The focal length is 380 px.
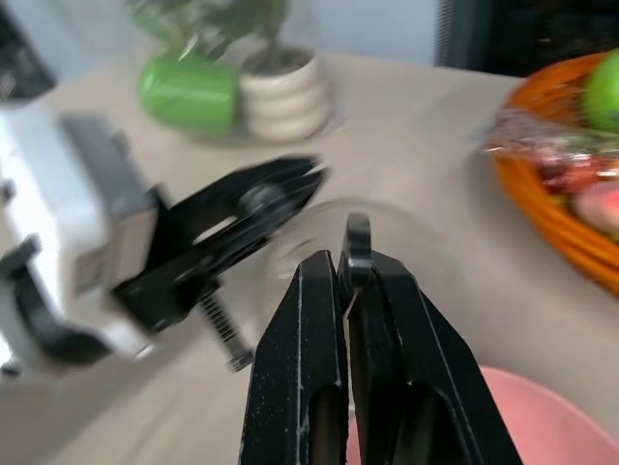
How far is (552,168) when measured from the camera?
0.240m

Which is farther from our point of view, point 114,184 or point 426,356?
point 114,184

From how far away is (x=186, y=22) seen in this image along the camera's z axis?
1.037 ft

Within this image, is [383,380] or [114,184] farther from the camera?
[114,184]

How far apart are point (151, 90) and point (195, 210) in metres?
0.251

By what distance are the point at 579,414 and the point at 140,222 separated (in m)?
0.196

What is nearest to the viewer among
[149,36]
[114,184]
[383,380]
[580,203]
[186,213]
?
[383,380]

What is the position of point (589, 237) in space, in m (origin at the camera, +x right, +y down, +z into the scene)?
(0.152, 0.003, 0.201)

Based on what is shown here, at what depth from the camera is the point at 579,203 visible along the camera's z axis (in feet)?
0.752

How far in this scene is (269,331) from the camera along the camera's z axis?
2.67 inches

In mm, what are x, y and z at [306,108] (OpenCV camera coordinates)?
(1, -123, 381)

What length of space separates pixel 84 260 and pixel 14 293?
5.8cm

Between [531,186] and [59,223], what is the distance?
24.6 centimetres

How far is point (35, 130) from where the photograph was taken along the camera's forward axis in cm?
11.1

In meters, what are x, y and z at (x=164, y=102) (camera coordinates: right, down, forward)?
(-0.131, -0.122, 0.356)

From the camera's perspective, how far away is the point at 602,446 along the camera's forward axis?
16.0 cm

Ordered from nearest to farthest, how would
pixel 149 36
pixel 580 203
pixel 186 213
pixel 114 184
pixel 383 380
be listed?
pixel 383 380
pixel 114 184
pixel 186 213
pixel 580 203
pixel 149 36

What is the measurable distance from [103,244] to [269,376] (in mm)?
75

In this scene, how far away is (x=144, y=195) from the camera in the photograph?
0.119 m

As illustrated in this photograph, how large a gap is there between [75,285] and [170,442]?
0.499 ft

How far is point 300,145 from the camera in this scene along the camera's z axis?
40.8 cm

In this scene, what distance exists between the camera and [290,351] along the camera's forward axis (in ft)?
0.206

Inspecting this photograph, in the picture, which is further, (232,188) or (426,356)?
(232,188)
